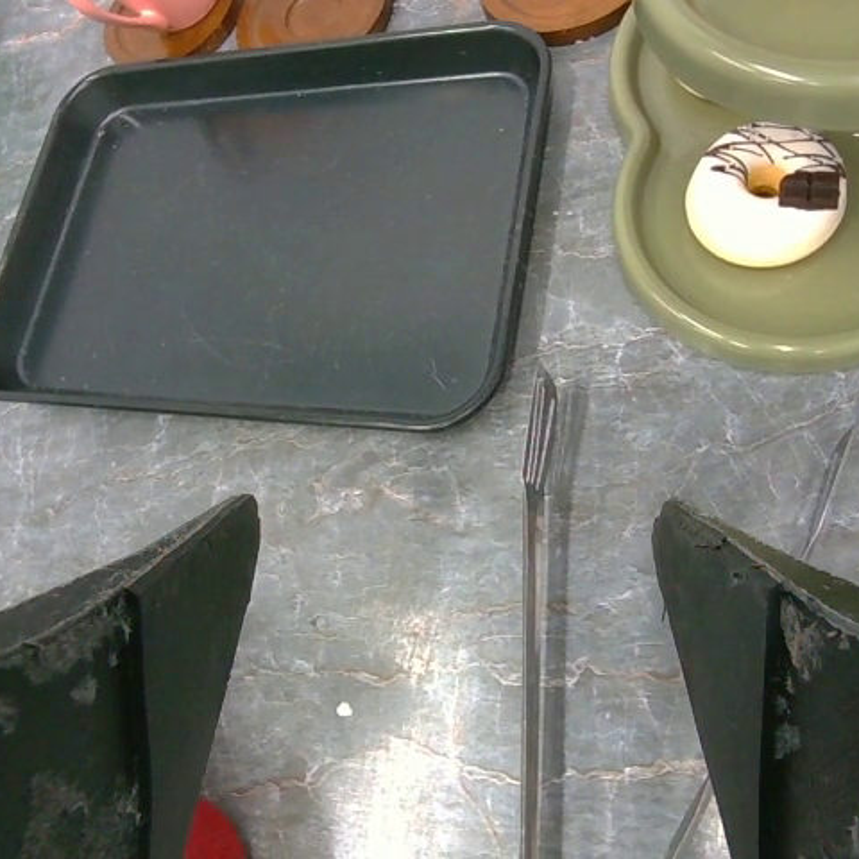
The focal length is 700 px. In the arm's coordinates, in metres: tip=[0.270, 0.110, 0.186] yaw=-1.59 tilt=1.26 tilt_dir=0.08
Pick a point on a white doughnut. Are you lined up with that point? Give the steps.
White doughnut: at (757, 231)
Going straight down, the gripper lands at: (570, 605)
Error right in the picture ≈ 0.097 m
Error up in the picture ≈ 0.153 m
Picture right, in the arm's axes = (cos(yaw), sin(yaw)) = (cos(-1.59), sin(-1.59)) = (-0.019, -1.000)
Picture up, in the arm's axes = (-sin(yaw), cos(yaw)) = (1.000, -0.019)
Move = error right * picture right + error up * picture up = 0.097 * (-0.019, -1.000) + 0.153 * (1.000, -0.019) = (0.151, -0.100) m
Target = tip + move = (0.270, 0.110) + (0.151, -0.100) = (0.421, 0.010) m
Distance to move = sqrt(0.151^2 + (-0.100)^2) = 0.181 m
Lined up (within 0.02 m)? 0.181 >= 0.02, so no
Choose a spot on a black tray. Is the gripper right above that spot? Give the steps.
Black tray: at (280, 233)
Going straight down, the gripper lands at: (570, 605)
Error right in the picture ≈ -0.158 m
Error up in the picture ≈ 0.222 m
Picture right, in the arm's axes = (cos(yaw), sin(yaw)) = (cos(-1.59), sin(-1.59)) = (-0.019, -1.000)
Picture up, in the arm's axes = (-sin(yaw), cos(yaw)) = (1.000, -0.019)
Move = error right * picture right + error up * picture up = -0.158 * (-0.019, -1.000) + 0.222 * (1.000, -0.019) = (0.225, 0.154) m
Target = tip + move = (0.270, 0.110) + (0.225, 0.154) = (0.495, 0.264) m
Distance to move = sqrt(0.225^2 + 0.154^2) = 0.273 m
Lined up (within 0.02 m)? 0.273 >= 0.02, so no
